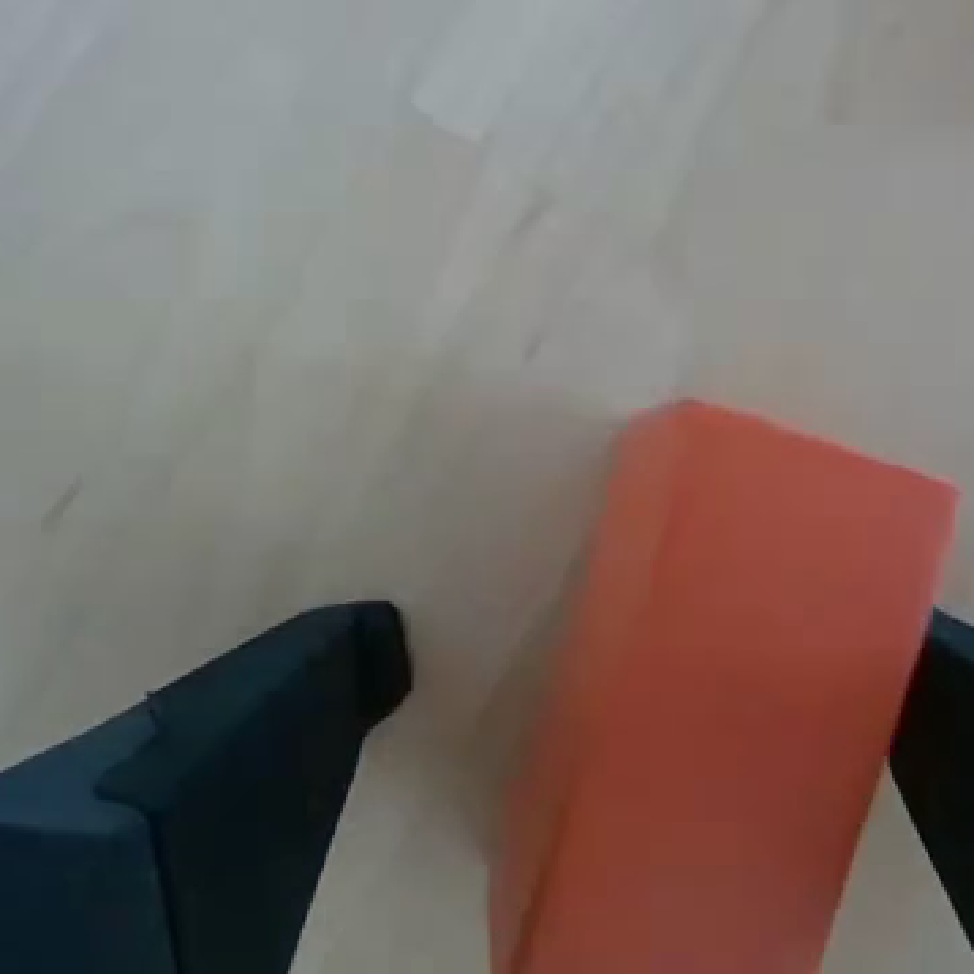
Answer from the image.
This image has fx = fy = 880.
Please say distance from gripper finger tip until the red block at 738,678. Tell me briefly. Measured at the fingertips, my distance to the red block at 738,678 is 24 millimeters.
